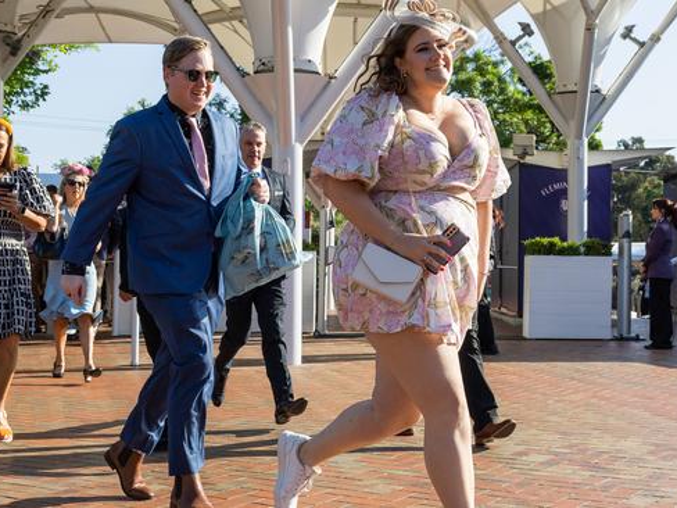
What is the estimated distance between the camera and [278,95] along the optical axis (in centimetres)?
1120

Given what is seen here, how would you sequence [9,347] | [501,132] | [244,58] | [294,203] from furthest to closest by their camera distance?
[501,132]
[244,58]
[294,203]
[9,347]

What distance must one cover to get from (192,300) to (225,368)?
2943 millimetres

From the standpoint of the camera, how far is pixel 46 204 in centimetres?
655

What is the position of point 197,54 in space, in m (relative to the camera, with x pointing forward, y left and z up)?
(4.84, 0.62, 0.87)

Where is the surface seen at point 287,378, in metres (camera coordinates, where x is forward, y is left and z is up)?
(7.13, 0.33, -0.80)

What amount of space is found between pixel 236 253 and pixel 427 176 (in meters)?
1.33

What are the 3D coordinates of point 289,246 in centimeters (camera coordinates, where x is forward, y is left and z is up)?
(531, 24, 4)

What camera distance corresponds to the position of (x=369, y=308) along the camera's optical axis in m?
3.69

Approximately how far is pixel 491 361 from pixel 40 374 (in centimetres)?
482

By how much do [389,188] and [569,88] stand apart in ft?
58.7

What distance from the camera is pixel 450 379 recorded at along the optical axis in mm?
3609

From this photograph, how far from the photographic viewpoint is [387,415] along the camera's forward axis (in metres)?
4.02

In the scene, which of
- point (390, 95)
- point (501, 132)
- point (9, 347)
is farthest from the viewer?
point (501, 132)

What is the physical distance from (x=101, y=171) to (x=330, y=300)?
55.8ft

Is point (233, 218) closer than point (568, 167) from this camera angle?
Yes

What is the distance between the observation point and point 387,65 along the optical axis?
12.7 feet

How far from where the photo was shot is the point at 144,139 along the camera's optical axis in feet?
15.7

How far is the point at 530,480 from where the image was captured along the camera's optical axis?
18.5 ft

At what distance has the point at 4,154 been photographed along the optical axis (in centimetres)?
655

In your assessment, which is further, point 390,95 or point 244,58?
point 244,58

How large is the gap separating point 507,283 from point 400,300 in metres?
18.9

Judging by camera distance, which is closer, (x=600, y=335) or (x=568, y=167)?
(x=600, y=335)
